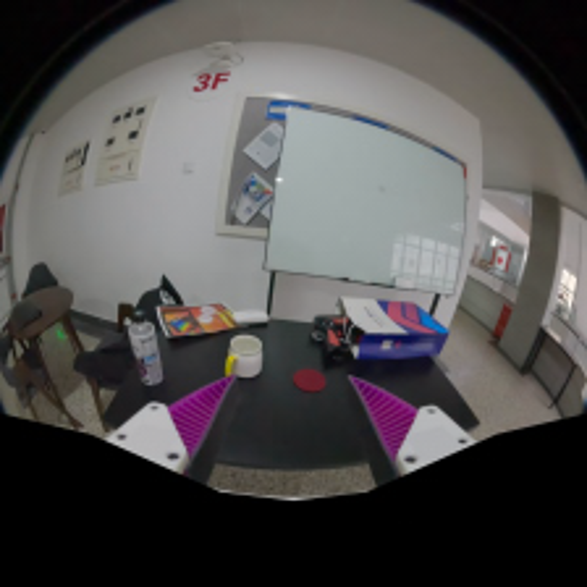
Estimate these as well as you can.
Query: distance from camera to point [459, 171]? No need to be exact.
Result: It's about 102 centimeters away.
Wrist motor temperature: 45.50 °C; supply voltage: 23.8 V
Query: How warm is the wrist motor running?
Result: 45.50 °C
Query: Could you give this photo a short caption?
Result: Gripper reaching over a cluttered black table
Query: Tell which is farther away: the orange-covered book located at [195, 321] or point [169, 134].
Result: That would be point [169, 134].
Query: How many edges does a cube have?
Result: 12 edges
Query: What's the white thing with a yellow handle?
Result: A mug
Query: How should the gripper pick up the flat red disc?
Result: Slide the fingertips in low on opposite sides and pinch its edges gently.
